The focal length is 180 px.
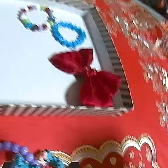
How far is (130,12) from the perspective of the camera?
1.815ft

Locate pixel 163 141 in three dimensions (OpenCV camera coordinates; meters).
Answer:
(0.172, 0.108, 0.336)

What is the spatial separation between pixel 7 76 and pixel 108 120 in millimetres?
159

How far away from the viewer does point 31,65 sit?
0.24m

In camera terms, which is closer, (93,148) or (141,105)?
(93,148)

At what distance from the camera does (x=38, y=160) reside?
0.574 feet

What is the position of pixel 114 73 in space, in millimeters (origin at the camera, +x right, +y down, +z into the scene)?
(51, -19, 296)

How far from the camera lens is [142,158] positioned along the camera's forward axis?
0.28 m

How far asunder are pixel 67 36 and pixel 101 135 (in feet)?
0.57

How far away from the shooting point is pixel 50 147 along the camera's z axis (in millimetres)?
197

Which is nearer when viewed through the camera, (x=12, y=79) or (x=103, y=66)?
(x=12, y=79)

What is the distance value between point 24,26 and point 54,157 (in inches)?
8.02

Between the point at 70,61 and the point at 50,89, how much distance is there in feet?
0.17

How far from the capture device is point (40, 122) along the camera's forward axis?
0.674 feet

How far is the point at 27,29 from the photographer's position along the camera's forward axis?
266mm

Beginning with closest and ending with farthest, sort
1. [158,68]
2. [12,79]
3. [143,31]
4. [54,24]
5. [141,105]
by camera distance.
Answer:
[12,79] < [54,24] < [141,105] < [158,68] < [143,31]

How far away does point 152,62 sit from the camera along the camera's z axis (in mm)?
462

